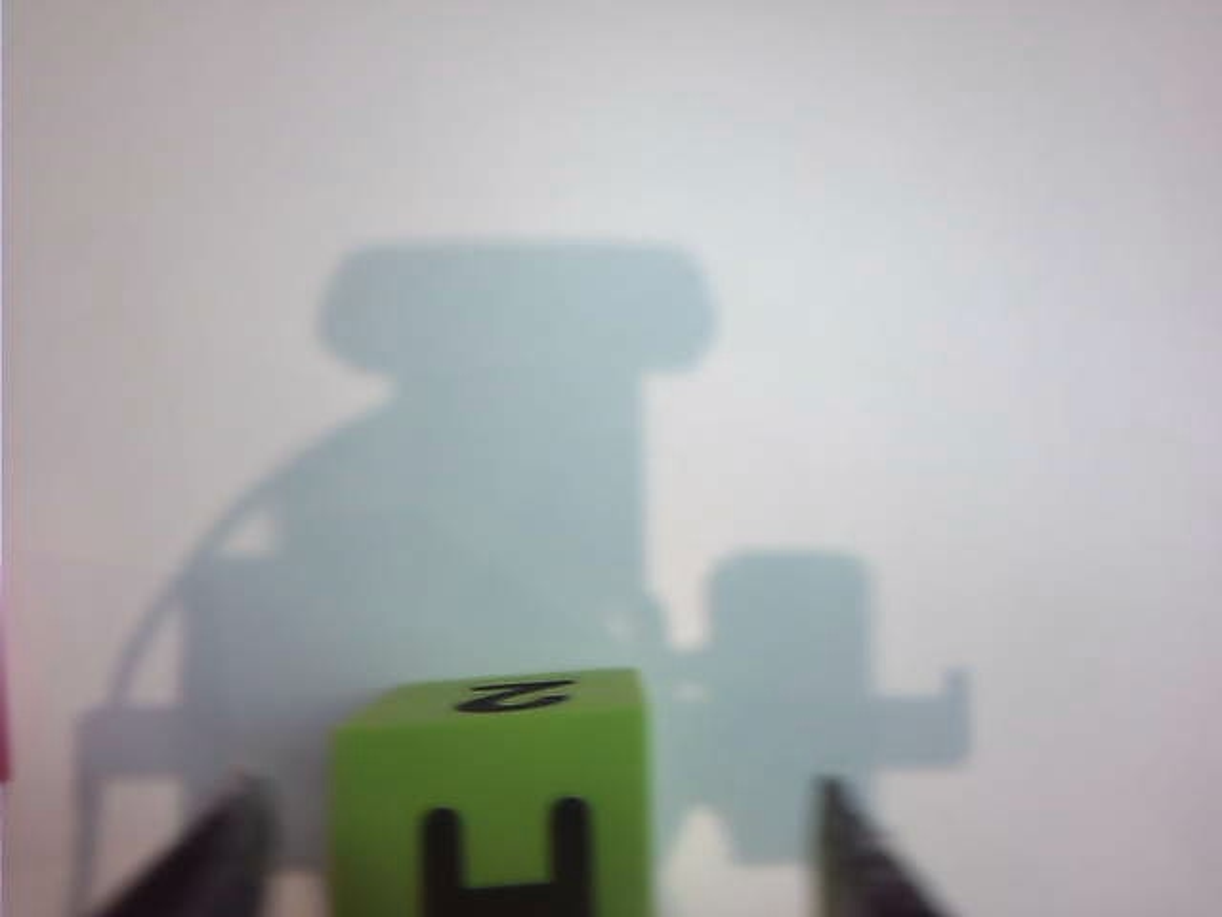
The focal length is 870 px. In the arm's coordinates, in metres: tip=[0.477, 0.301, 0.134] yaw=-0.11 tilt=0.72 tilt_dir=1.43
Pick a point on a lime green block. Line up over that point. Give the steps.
Lime green block: at (493, 749)
Going straight down, the gripper lands at: (560, 737)
Error right in the picture ≈ -0.010 m
Error up in the picture ≈ -0.002 m
Picture right, in the arm's axes = (cos(yaw), sin(yaw)) = (cos(-0.11), sin(-0.11)) = (0.994, -0.110)
Picture up, in the arm's axes = (-sin(yaw), cos(yaw)) = (0.110, 0.994)
Move = error right · picture right + error up · picture up = -0.010 · (0.994, -0.110) + (-0.002) · (0.110, 0.994) = (-0.010, -0.001) m
Target = tip + move = (0.477, 0.301) + (-0.010, -0.001) = (0.467, 0.300) m
Length of the move = √((-0.010)² + (-0.001)²) = 0.010 m
Lined up already (within 0.02 m)? 0.010 < 0.02, so yes
